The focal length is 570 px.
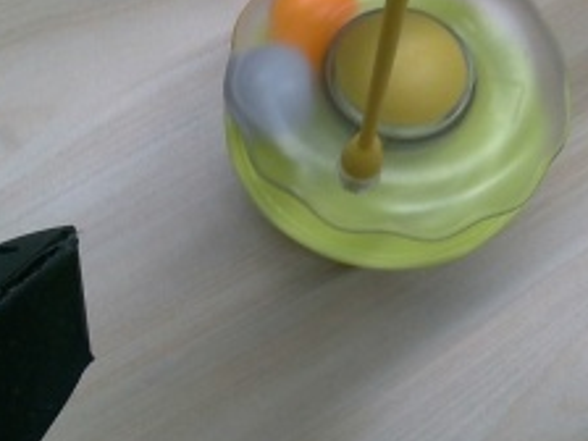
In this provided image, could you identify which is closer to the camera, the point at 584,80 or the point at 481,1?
the point at 481,1

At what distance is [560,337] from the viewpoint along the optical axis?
0.593 ft

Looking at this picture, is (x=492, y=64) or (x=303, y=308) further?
(x=303, y=308)

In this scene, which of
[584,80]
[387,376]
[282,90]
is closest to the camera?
[282,90]

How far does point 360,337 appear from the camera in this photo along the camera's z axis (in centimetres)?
17.8

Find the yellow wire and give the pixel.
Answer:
(387, 32)

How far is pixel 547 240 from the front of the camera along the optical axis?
0.188m

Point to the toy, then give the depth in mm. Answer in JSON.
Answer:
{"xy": [397, 111], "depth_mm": 132}

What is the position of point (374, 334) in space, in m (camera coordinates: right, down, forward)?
(0.025, 0.036, 0.178)

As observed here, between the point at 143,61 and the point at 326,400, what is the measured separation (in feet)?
0.417

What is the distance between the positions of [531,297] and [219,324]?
0.101 metres

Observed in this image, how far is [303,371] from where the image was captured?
0.175 meters

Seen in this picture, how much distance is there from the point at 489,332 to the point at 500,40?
0.091 metres

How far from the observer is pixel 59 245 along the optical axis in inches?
3.35

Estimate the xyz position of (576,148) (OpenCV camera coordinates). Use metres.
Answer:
(0.099, -0.025, 0.195)

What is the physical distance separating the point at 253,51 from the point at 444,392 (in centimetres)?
11.6

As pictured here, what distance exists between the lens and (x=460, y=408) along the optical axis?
17.5 cm

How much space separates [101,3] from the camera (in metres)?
0.199

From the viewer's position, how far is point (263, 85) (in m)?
0.137
